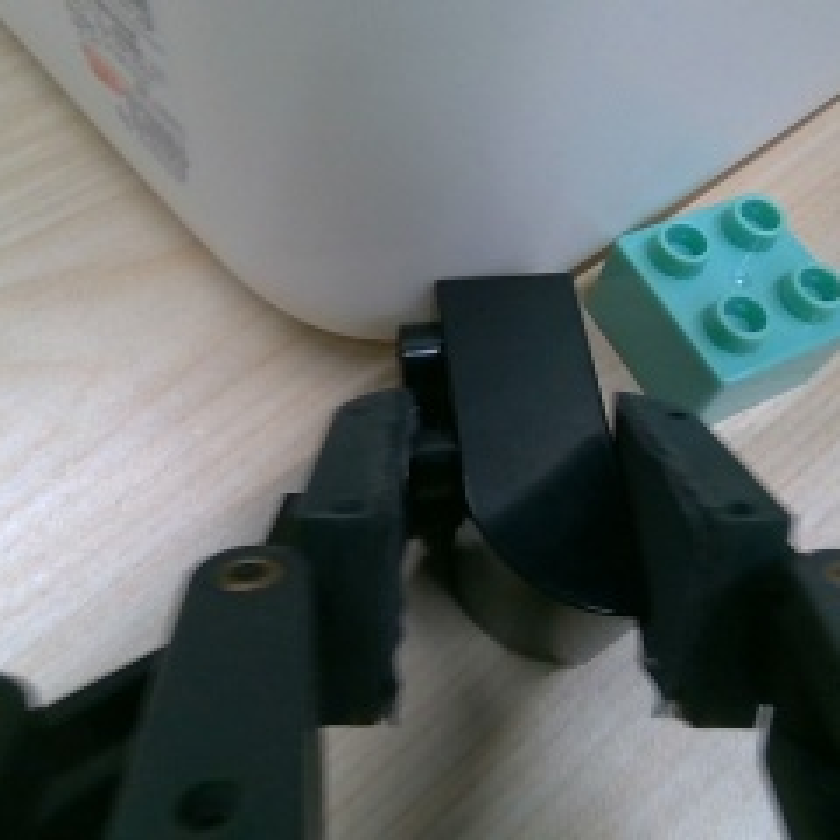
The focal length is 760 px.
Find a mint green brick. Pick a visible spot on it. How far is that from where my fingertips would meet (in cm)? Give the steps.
Where the fingertips would meet: pixel (512, 470), depth ~ 11.4 cm
Mint green brick: pixel (722, 313), depth ~ 11.7 cm
Ahead = object depth - fingertip depth = 11.7 - 11.4 = 0.3 cm
Right of the fingertips ~ 3.3 cm
Down from the fingertips ~ -2.4 cm
Distance = sqrt(ahead**2 + right**2 + down**2) = sqrt(0.3**2 + 3.3**2 + (-2.4)**2) = 4.1 cm
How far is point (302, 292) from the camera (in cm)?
11.2
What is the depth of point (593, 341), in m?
0.14
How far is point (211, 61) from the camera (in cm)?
8.2
